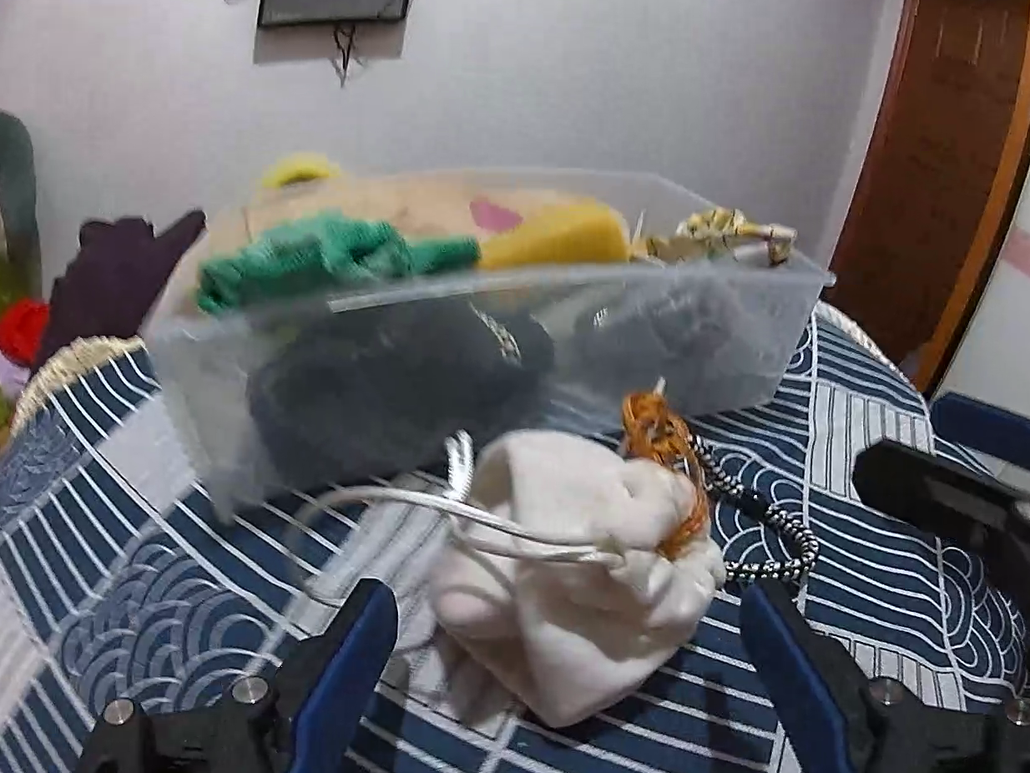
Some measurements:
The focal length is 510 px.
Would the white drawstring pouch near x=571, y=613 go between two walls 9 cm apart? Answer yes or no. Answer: Yes.
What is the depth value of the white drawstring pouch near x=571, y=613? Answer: Approximately 0.105 m.
